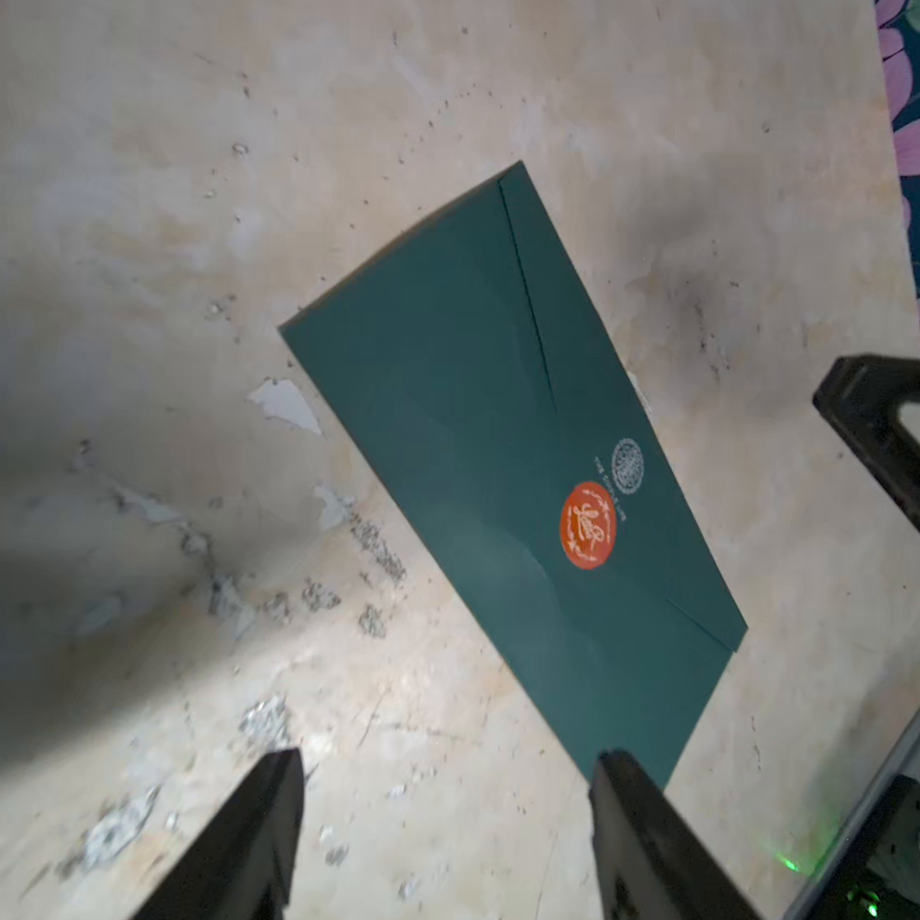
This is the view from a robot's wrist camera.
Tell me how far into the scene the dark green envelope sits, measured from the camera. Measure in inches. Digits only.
7.1
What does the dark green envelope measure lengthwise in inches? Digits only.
8.6
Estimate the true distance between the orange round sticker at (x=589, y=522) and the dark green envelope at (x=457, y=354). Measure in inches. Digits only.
3.1
